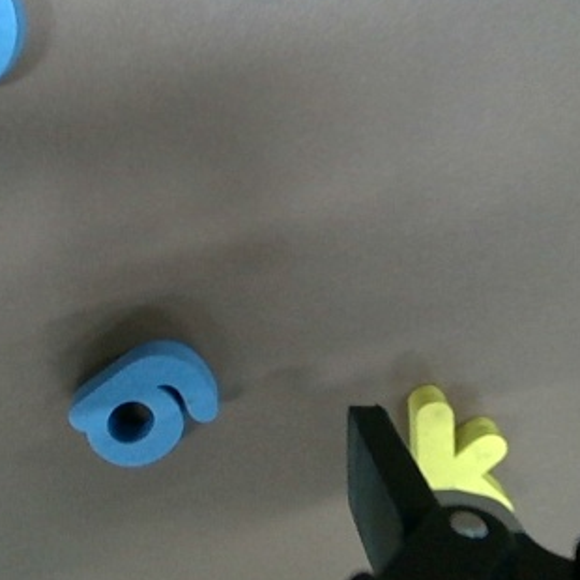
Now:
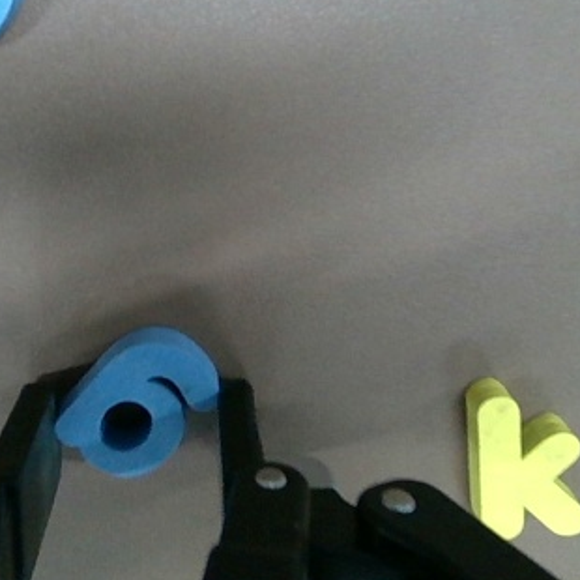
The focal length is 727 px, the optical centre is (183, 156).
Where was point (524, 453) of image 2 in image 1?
[457, 452]
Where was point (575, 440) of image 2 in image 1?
[501, 441]
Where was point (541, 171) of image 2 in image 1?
[477, 205]
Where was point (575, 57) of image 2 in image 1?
[507, 106]
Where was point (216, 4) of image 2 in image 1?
[192, 54]
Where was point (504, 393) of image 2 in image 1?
[441, 399]
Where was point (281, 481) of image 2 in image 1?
on the gripper
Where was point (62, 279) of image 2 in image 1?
[54, 290]
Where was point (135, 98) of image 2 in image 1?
[120, 134]
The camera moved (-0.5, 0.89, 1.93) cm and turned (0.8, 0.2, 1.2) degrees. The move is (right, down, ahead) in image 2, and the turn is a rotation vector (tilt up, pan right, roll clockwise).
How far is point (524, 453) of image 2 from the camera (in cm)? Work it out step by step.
Match in image 1: (457, 452)
Lens distortion: small
Corrected for the turn = (457, 452) rotated by (-0.8, -0.2, -1.2) degrees = (462, 458)
Shift in x = 462 - 524 = -62 px
Pixels from centre = 462 - 183 = 279 px
Depth = (focal length × move right - pixels from centre × move ahead) / shift = (727 × (-0.5) - 279 × 1.93) / (-62) = (-363.5 - 538.47) / (-62) = -901.97 / (-62) = 14.5 cm
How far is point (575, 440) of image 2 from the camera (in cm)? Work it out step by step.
Match in image 1: (501, 441)
Lens distortion: small
Corrected for the turn = (501, 441) rotated by (-0.8, -0.2, -1.2) degrees = (506, 446)
Shift in x = 506 - 575 = -69 px
Pixels from centre = 506 - 183 = 323 px
Depth = (focal length × move right - pixels from centre × move ahead) / shift = (727 × (-0.5) - 323 × 1.93) / (-69) = (-363.5 - 623.39) / (-69) = -986.89 / (-69) = 14.3 cm
